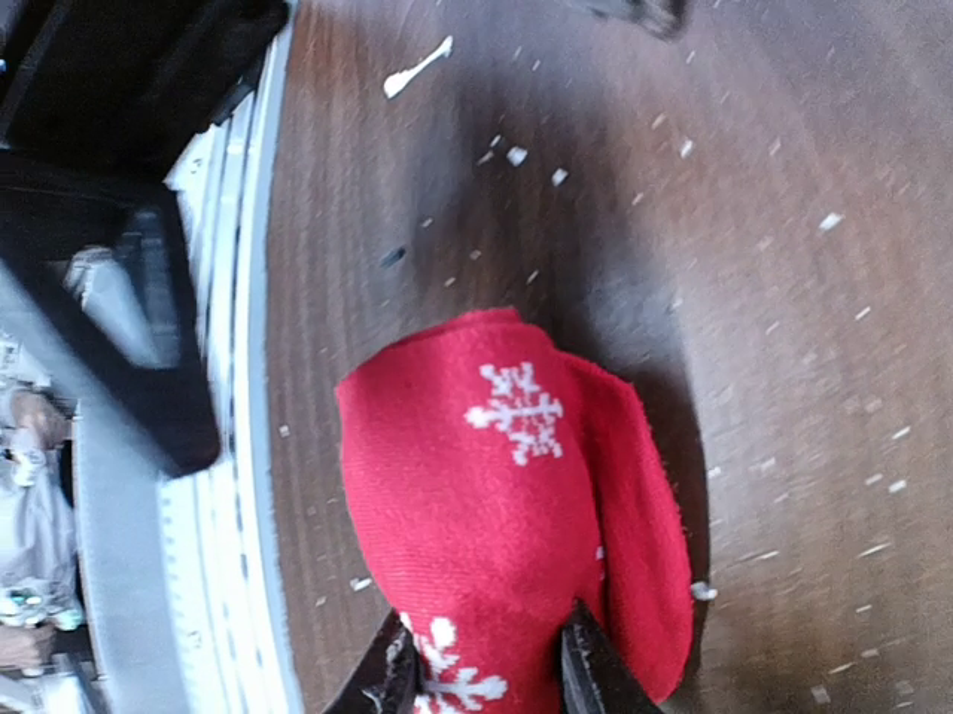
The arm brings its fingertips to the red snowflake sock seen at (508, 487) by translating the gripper zero centimetres right, four centimetres up and one centimetre back.
